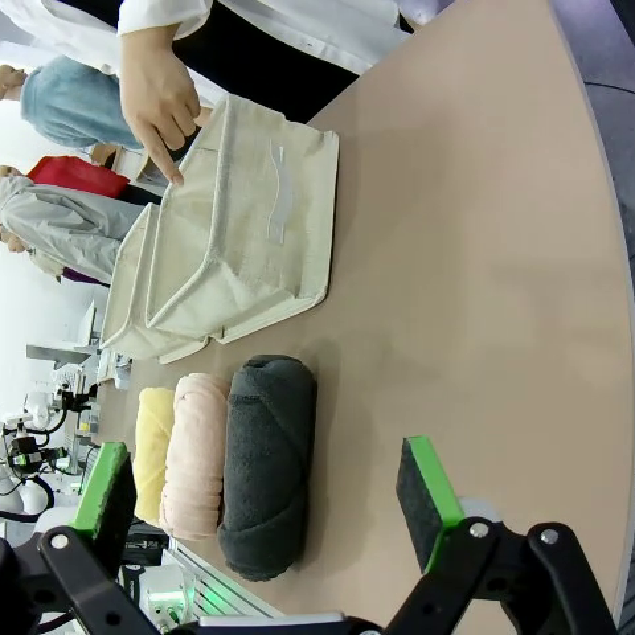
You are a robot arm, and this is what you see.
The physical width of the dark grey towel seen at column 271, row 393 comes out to 7.7 cm.
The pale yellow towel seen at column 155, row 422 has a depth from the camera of 73.8 cm.
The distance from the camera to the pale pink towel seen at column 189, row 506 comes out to 55.7 cm.
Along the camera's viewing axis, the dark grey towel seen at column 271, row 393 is 42.0 cm out.
